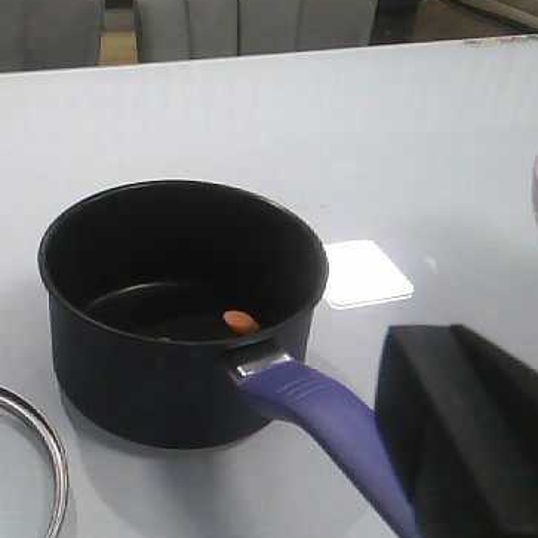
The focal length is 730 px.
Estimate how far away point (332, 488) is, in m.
0.394
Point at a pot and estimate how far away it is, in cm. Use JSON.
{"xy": [144, 264], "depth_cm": 52.8}
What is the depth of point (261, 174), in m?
0.698
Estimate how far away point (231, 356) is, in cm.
36.5
